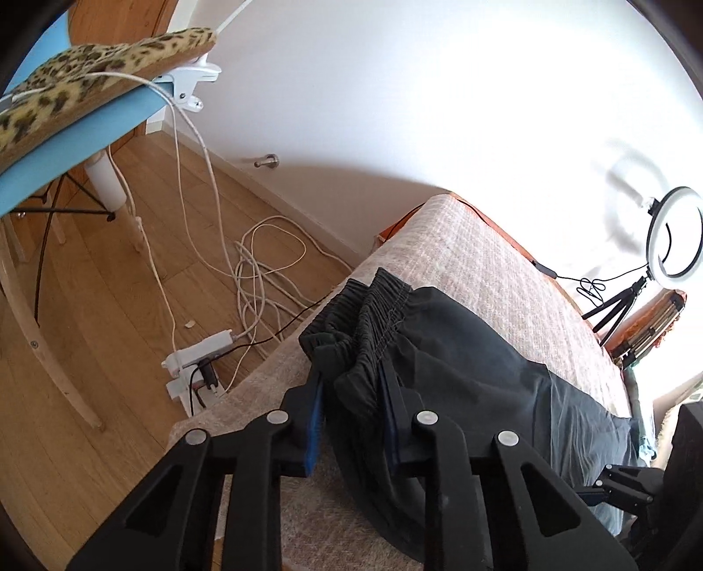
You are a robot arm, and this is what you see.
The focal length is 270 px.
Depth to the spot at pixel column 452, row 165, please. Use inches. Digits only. 20.8
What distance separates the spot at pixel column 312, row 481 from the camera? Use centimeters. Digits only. 10.8
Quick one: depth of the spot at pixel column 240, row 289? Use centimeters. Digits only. 59.7
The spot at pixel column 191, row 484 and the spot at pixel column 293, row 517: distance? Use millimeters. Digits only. 83
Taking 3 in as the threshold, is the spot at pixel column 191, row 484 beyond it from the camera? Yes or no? No
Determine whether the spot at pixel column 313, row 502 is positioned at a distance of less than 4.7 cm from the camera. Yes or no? No
